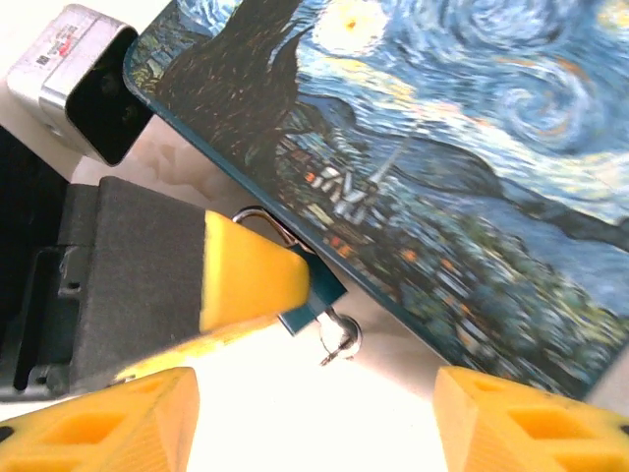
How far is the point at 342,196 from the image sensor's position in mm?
110

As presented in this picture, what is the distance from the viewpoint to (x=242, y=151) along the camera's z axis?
119 millimetres

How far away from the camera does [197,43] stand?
13.1cm

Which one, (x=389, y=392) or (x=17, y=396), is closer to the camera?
(x=17, y=396)

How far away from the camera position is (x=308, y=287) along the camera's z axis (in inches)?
5.11

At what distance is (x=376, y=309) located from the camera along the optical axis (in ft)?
0.57

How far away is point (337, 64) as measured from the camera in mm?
119

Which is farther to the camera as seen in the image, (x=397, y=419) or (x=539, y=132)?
(x=397, y=419)

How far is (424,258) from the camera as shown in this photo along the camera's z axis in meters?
0.10

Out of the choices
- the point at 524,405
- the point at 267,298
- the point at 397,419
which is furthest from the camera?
the point at 397,419

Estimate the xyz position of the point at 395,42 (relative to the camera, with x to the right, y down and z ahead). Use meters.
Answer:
(0.025, -0.060, 0.117)

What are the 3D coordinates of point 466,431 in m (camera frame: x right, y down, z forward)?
(0.030, 0.038, 0.076)

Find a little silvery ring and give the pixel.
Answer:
(340, 340)

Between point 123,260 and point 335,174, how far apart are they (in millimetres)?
64

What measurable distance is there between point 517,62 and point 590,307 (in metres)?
0.07

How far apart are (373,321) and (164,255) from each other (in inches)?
3.99

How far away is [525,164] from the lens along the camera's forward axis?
0.335 feet

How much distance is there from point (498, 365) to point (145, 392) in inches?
3.16
